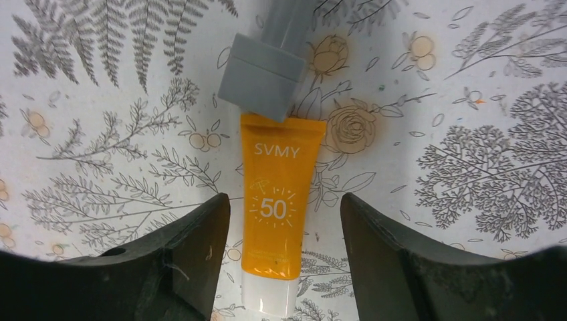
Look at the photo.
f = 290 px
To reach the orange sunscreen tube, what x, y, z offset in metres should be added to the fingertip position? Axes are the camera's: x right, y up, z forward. (-0.002, 0.028, -0.001)
